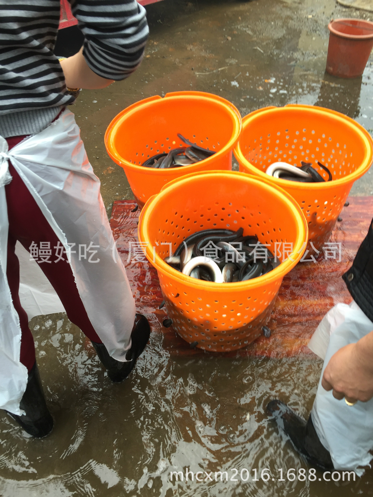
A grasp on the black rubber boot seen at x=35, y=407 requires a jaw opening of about eleven centimetres.
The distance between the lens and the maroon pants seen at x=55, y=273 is one hundred eleven centimetres.
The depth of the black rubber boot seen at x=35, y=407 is one hundred twenty-four centimetres.
